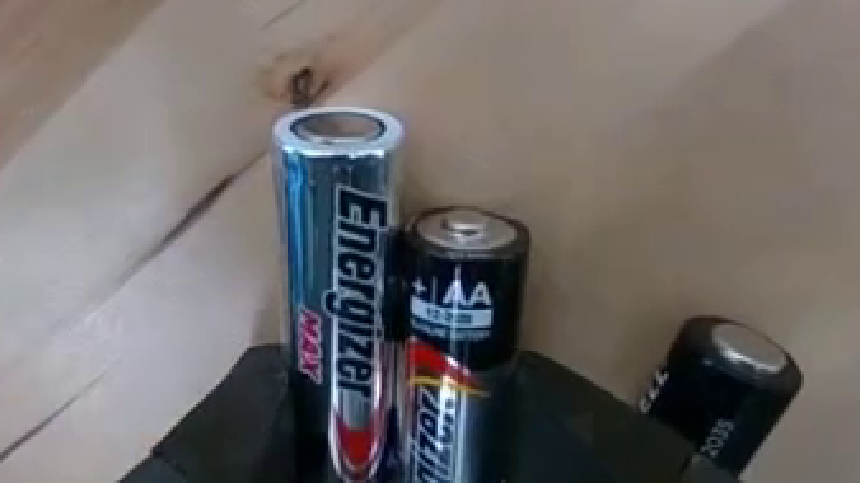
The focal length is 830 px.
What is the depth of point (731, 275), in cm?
9.2
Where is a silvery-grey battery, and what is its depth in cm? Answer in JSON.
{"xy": [337, 146], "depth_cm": 7.7}
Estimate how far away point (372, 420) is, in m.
0.087
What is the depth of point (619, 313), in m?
0.096
